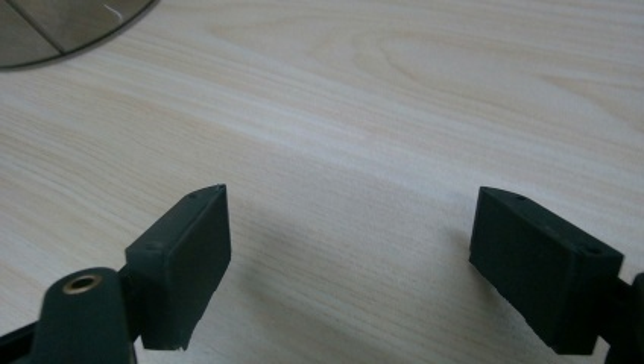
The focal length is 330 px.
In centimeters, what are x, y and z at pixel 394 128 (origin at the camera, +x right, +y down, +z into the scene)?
(2.9, -2.1, 12.8)

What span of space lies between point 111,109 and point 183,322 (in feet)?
0.395

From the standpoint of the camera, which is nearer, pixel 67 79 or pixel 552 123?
pixel 552 123

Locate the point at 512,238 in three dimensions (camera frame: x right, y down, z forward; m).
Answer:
(0.043, 0.013, 0.074)

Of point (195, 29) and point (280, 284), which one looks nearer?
point (280, 284)

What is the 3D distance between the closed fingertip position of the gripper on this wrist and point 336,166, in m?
0.018

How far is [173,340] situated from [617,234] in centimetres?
12.7

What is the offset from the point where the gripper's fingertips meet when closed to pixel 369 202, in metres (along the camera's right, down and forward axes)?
(0.008, -0.001, 0.002)

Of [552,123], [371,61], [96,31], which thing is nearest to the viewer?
[552,123]

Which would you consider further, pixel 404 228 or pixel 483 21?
pixel 483 21

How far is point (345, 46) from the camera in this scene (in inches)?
6.00

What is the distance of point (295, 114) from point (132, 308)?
0.307 feet

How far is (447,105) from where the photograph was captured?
0.429 ft

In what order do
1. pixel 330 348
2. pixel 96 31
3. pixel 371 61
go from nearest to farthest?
pixel 330 348
pixel 371 61
pixel 96 31

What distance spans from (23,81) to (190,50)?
8.5 cm

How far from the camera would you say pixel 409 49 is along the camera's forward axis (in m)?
0.147

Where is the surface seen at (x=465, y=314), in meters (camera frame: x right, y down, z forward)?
(0.042, 0.038, 0.094)

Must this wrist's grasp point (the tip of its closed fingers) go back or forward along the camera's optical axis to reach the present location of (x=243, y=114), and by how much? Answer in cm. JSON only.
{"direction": "forward", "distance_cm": 2.6}

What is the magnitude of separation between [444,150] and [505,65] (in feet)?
0.171

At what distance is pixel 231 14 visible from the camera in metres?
0.172

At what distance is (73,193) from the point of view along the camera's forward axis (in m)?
0.127

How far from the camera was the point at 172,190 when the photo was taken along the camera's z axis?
124 millimetres

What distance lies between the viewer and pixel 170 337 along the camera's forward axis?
65 millimetres

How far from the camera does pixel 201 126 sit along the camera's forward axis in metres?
0.137

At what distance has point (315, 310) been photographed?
9.9 cm

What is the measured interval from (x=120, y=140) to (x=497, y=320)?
0.153m

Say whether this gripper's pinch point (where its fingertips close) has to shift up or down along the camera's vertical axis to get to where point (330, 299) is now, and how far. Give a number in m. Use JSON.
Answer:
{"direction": "down", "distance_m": 0.027}
